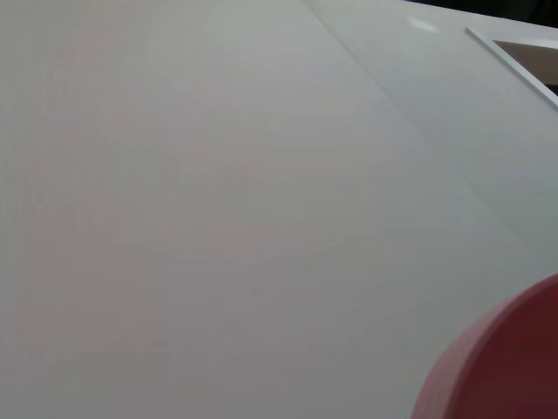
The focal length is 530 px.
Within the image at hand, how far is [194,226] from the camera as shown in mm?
477

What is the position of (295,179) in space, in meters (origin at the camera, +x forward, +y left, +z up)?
(0.565, -0.023, 0.035)

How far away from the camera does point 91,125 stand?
52.9 centimetres

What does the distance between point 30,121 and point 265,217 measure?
0.784 ft

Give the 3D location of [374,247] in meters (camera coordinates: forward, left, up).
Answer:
(0.528, -0.101, -0.035)

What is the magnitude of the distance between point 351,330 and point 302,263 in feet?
0.246

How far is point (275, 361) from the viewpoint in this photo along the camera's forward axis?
40.5cm

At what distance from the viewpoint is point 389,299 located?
0.485m

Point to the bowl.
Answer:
(501,367)

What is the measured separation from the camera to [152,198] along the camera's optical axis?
0.485m

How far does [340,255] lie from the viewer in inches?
19.93

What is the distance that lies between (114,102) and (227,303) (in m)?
0.267

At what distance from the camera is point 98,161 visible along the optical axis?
19.55 inches

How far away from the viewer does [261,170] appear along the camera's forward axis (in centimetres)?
55.9

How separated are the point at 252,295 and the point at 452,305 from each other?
0.198 metres
